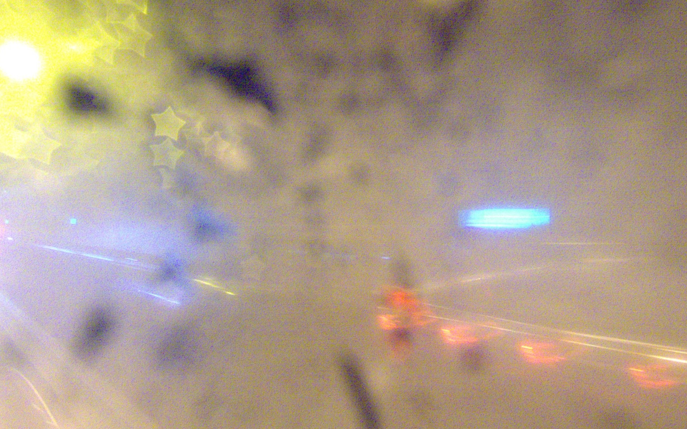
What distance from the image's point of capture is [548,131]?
5547 mm

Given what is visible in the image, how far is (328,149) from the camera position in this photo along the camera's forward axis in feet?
27.7

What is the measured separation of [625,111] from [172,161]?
12.9 metres

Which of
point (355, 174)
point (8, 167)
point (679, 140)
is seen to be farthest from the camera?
point (8, 167)

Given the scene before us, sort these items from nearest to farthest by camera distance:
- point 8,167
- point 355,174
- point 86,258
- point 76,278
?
point 355,174
point 76,278
point 86,258
point 8,167

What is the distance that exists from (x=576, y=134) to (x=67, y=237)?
26.7 metres

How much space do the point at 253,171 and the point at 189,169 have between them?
3.57 m

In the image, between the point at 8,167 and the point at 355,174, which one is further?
the point at 8,167

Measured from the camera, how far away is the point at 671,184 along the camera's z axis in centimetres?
476

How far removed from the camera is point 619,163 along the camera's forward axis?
508 centimetres

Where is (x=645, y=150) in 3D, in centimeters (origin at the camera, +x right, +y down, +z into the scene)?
(390, -80, 489)

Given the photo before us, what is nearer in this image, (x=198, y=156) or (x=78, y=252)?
(x=198, y=156)

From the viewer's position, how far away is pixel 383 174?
299 inches

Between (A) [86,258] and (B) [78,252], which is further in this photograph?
(B) [78,252]

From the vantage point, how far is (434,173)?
6859 millimetres

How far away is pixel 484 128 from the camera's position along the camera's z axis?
20.3 feet

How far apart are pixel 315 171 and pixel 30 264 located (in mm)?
10741

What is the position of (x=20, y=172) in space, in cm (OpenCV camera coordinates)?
(-2152, -275, 2459)

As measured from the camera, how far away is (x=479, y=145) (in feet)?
20.7

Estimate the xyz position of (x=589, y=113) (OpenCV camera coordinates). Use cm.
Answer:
(339, -135, 521)

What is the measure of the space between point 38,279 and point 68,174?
14.9 m

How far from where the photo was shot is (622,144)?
16.5 feet

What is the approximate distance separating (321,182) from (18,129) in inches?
532
